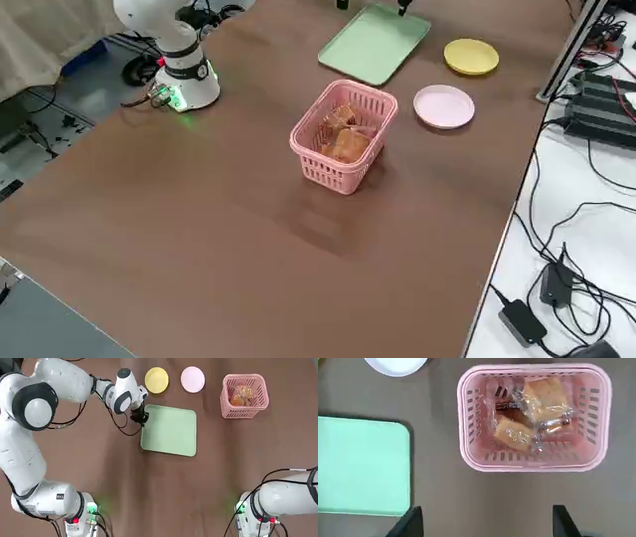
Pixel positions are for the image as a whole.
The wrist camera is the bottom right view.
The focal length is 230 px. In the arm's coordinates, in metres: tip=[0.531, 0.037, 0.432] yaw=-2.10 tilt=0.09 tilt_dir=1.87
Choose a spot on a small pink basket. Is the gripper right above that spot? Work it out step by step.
Small pink basket: pixel (532, 418)
Going straight down, the gripper lands at: (508, 425)
Offset right in the picture ≈ 0.048 m
Offset up in the picture ≈ 0.014 m
Picture right, in the arm's axes = (cos(yaw), sin(yaw)) = (cos(-2.10), sin(-2.10)) = (-0.505, -0.863)
Picture up, in the arm's axes = (-sin(yaw), cos(yaw)) = (0.863, -0.505)
Move = offset right × picture right + offset up × picture up = 0.048 × (-0.505, -0.863) + 0.014 × (0.863, -0.505) = (-0.012, -0.048) m
New position = tip + move = (0.531, 0.037) + (-0.012, -0.048) = (0.519, -0.011) m
Length of the move = √((-0.012)² + (-0.048)²) = 0.049 m
Lined up (within 0.02 m)? 0.049 ≥ 0.02, so no
